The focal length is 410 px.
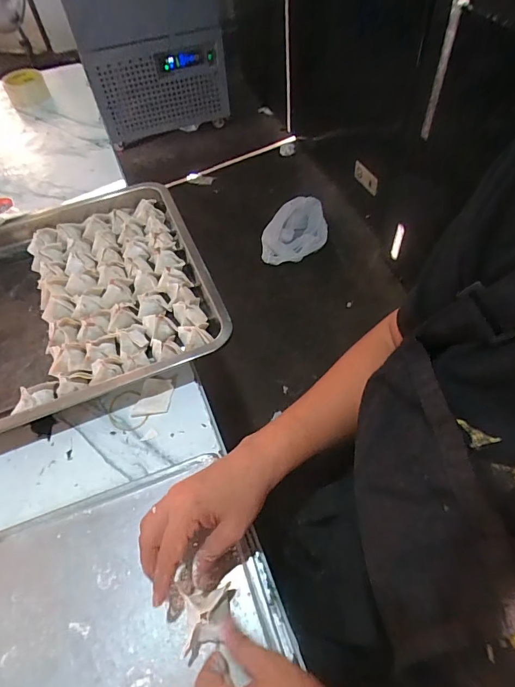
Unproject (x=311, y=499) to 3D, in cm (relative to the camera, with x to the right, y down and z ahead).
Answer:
(5.9, 16.9, 44.9)

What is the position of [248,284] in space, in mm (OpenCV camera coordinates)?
(-35, -231, 1619)

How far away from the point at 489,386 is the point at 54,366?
1.575ft

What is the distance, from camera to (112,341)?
542 mm

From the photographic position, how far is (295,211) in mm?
1631

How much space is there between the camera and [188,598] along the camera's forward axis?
0.364m

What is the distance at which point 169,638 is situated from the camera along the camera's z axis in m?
0.363

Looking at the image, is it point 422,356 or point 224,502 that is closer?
point 422,356

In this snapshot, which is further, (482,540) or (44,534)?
(44,534)

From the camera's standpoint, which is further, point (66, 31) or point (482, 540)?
point (66, 31)

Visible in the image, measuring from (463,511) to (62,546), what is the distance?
37.0cm

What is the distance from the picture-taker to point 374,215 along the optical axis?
1578 millimetres

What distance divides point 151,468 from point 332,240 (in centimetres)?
138.9

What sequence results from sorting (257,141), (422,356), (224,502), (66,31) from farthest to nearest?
(257,141) > (66,31) > (224,502) > (422,356)

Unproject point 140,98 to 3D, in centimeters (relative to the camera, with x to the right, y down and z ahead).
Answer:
(-52.4, -109.7, 185.4)

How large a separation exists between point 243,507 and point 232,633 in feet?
0.303

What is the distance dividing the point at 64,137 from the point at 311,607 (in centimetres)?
100.4

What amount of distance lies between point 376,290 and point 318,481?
4.068 ft

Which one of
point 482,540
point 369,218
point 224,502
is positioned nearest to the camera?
point 482,540

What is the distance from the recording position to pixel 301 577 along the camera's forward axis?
0.426 m

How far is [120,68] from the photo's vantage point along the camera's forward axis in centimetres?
179.0

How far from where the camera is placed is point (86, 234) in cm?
69.0

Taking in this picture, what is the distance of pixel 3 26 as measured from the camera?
6.564ft
